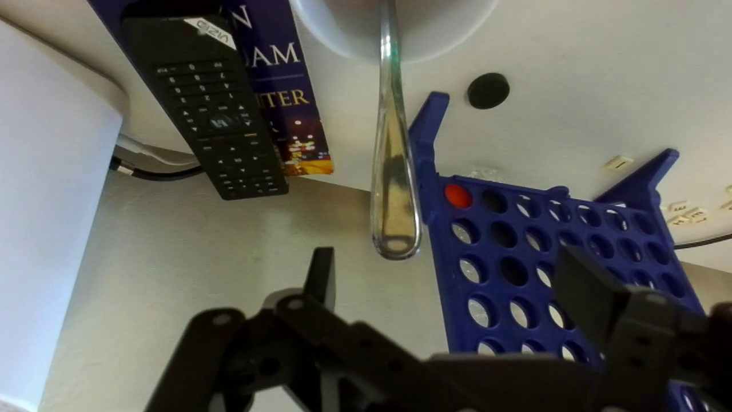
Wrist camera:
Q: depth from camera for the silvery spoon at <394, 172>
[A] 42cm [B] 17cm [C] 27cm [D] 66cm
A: [B]
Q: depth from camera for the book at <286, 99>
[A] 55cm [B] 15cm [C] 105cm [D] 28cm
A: [D]
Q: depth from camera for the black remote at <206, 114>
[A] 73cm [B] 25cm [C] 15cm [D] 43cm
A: [B]
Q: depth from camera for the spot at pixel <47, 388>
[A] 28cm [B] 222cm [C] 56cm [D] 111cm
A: [A]
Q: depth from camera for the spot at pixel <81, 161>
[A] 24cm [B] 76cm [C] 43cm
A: [A]
